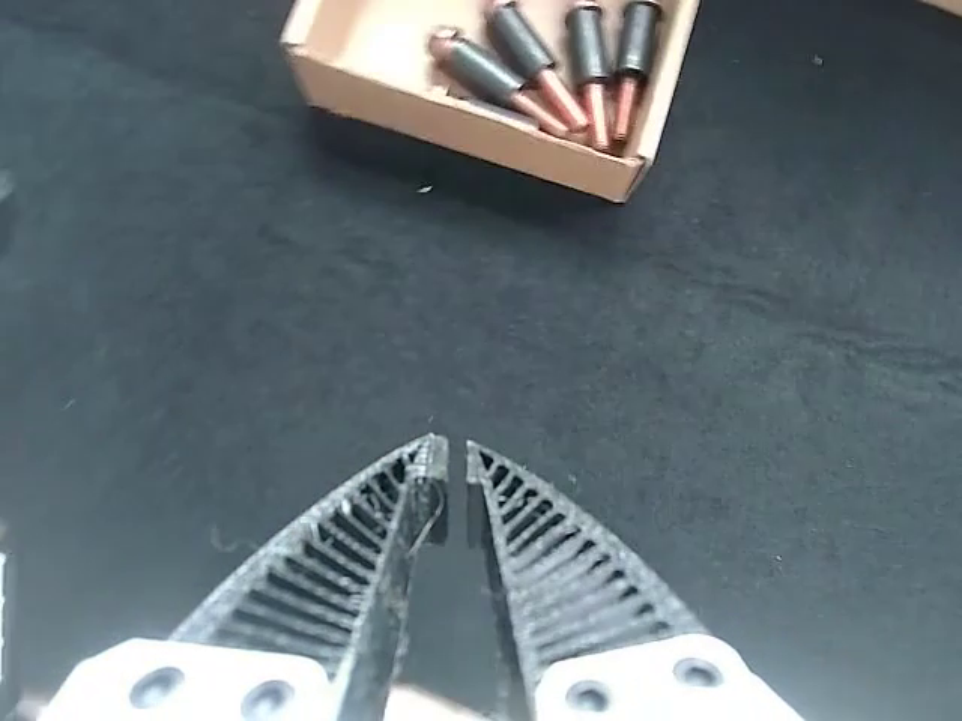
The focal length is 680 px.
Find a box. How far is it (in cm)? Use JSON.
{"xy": [438, 120], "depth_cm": 29.7}
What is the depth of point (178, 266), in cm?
31.4
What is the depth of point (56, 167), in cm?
32.5
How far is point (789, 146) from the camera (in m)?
0.340
